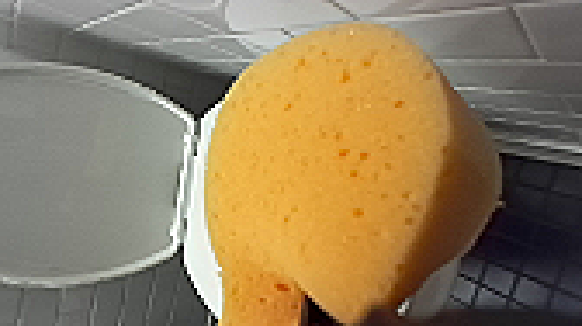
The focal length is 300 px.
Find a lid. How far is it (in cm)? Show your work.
Pixel: (98, 136)
Opposite edges: (96, 74), (96, 279)
Size in pixels = 279 - 74 = 205 px
Physical size ~ 35.2 cm
Distance = focal length * physical size / size in pixels = 300 * 35.2 / 205 = 51.5 cm
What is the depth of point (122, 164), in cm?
54.4
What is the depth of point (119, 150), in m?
0.54
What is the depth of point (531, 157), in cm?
57.0
